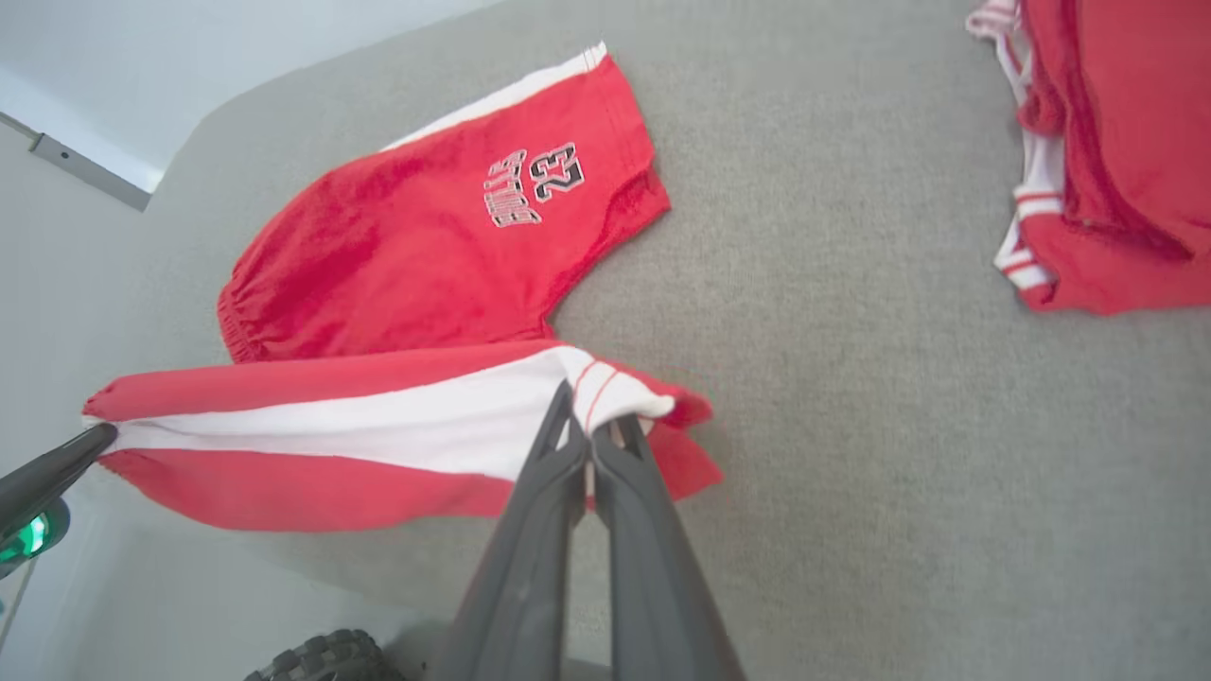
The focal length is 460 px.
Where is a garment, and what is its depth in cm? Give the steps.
Position in the image: (435, 244)
Endpoints: (231, 355), (653, 151)
Size in pixels = √((653 − 231)² + (355 − 151)²) = 469 px
Physical size ≈ 29.6 cm
Depth = focal length × physical size ÷ size in pixels = 460 × 29.6 ÷ 469 = 29.0 cm
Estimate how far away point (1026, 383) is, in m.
0.18
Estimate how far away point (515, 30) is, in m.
0.37
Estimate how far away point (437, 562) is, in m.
0.26
